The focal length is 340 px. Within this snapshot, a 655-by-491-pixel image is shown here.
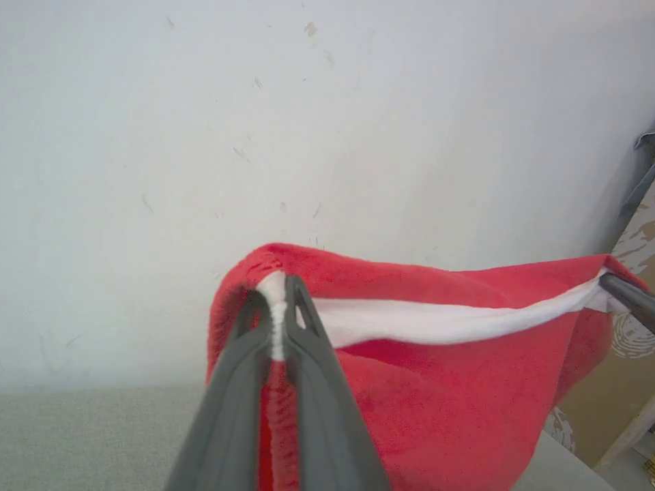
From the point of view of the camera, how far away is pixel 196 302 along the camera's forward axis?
0.538 meters

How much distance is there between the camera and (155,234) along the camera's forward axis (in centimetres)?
46.5

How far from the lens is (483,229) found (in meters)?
0.810

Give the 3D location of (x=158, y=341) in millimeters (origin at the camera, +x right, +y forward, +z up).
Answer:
(-279, 529, -159)

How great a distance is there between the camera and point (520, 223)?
86.7 cm

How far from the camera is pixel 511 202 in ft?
2.680

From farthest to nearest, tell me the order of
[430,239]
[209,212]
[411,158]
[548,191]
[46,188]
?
[548,191], [430,239], [411,158], [209,212], [46,188]

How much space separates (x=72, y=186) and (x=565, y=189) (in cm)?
105.6

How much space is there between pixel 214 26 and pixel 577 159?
894 mm

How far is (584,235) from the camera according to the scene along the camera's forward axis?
3.412ft

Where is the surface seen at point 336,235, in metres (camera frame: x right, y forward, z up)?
(0.015, 0.620, 0.019)

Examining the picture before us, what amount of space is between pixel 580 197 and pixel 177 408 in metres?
1.070

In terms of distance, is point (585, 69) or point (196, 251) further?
point (585, 69)

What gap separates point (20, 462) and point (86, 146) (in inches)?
13.75

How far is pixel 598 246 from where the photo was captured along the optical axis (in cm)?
110.7

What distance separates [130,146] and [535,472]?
71.7 centimetres

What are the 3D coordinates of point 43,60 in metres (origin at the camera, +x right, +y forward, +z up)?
(-0.323, 0.332, 0.212)

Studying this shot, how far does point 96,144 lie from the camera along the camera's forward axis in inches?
15.26

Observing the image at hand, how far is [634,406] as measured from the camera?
935 millimetres

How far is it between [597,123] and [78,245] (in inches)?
44.36

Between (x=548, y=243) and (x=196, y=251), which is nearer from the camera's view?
(x=196, y=251)

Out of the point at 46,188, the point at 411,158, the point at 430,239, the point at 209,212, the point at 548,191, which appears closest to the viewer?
the point at 46,188

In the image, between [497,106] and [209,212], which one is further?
[497,106]
